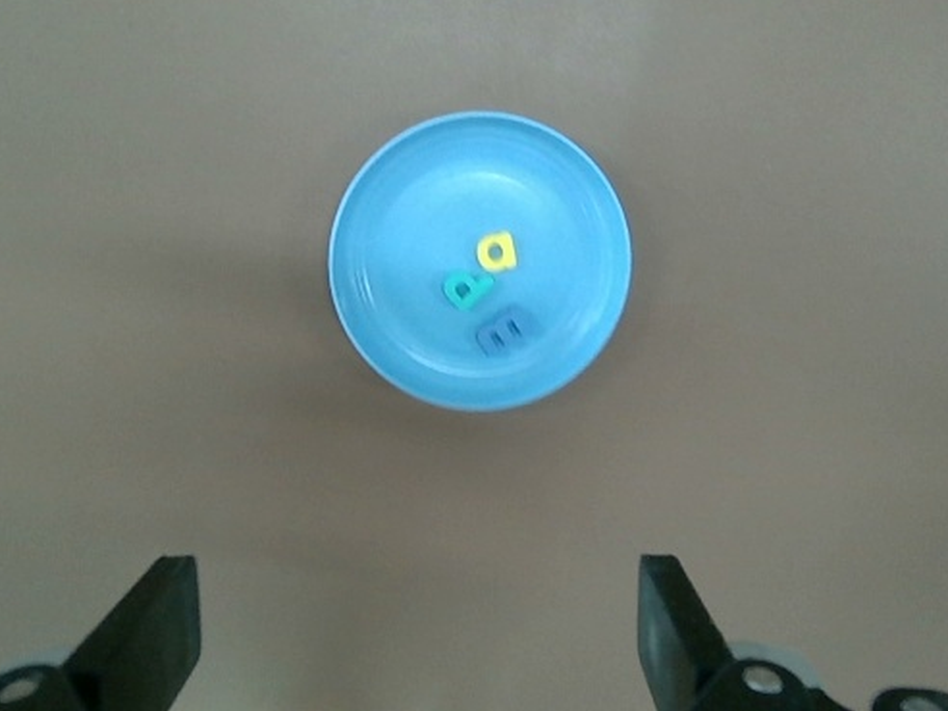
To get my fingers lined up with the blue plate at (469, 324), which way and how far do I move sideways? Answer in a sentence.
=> The side-to-side move that centers the gripper on the blue plate is 0.010 metres right.
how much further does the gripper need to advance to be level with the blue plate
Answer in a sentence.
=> Along where the gripper points, the separation between its tips and the blue plate is 0.351 metres.
